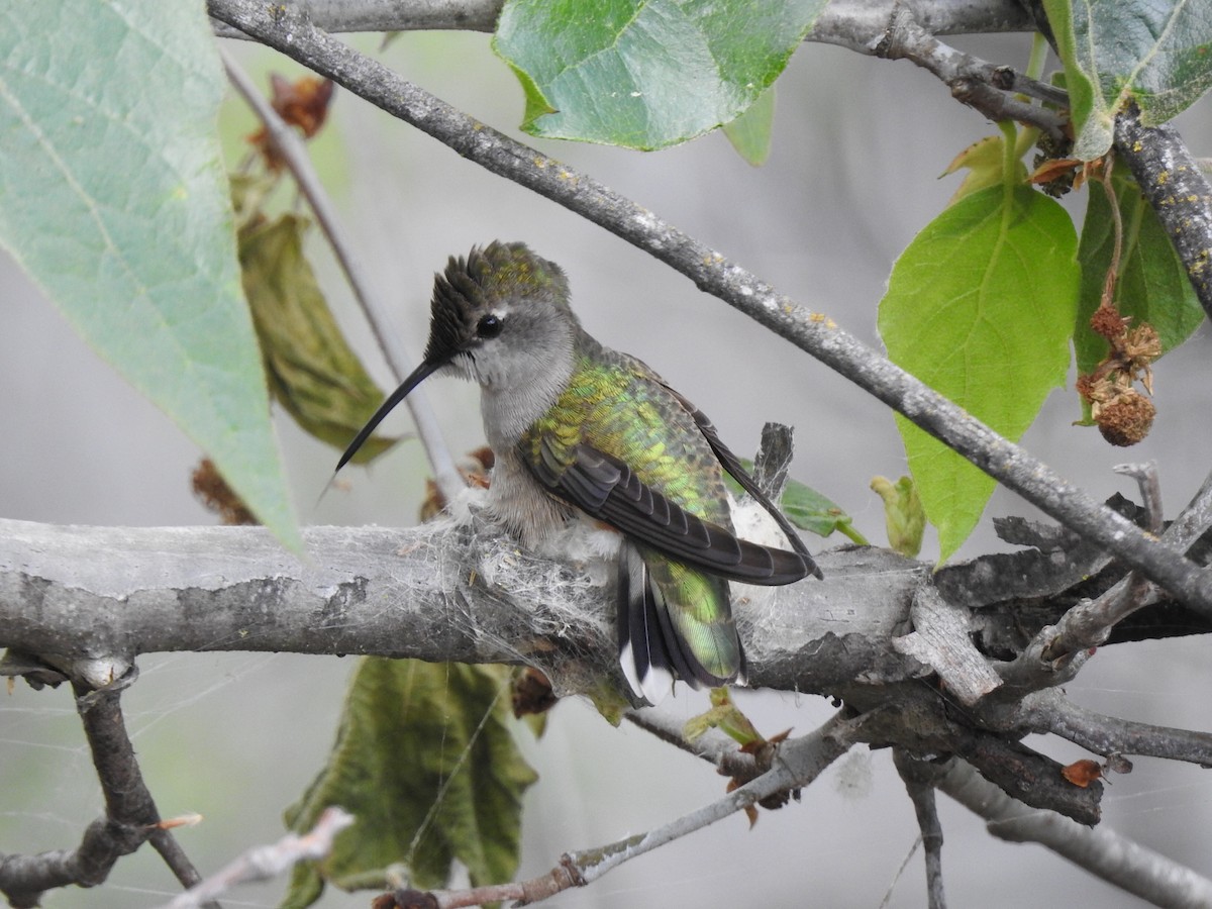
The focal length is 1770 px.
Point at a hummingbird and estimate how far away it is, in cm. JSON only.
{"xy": [602, 463], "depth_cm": 19.9}
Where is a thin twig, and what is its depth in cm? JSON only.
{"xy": [354, 274], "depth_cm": 20.7}
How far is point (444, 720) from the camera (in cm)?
20.6
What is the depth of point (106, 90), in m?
0.11
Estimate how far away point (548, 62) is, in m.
0.13
